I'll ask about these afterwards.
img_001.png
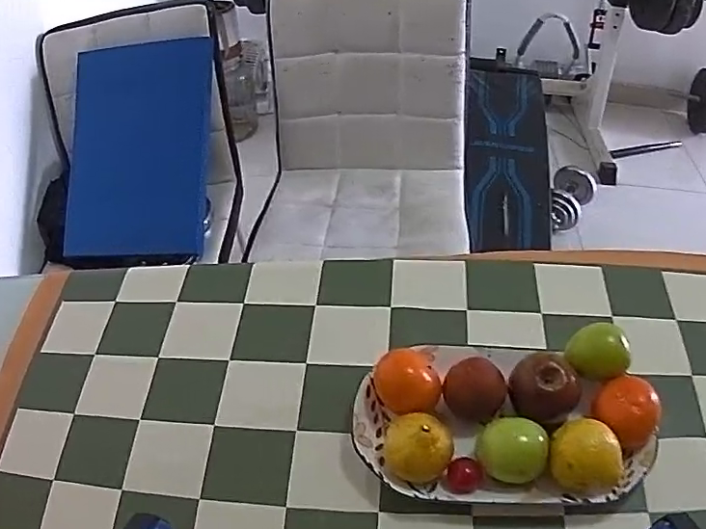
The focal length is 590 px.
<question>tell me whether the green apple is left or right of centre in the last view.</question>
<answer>right</answer>
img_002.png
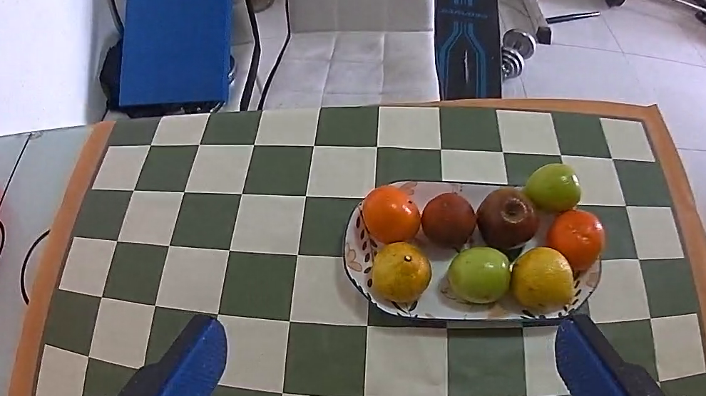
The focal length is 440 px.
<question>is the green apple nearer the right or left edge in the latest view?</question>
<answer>right</answer>
